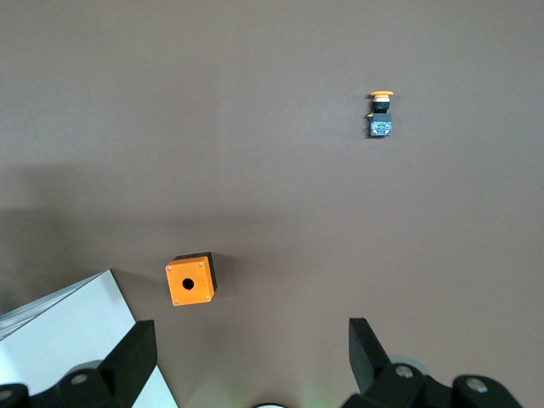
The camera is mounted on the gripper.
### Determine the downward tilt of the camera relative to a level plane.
about 81 deg

